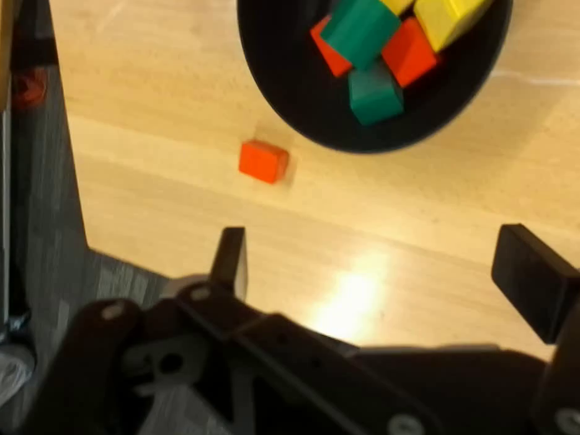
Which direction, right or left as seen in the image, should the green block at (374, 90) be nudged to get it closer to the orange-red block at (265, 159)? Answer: Left.
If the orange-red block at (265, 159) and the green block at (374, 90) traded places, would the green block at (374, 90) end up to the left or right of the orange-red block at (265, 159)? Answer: Left.
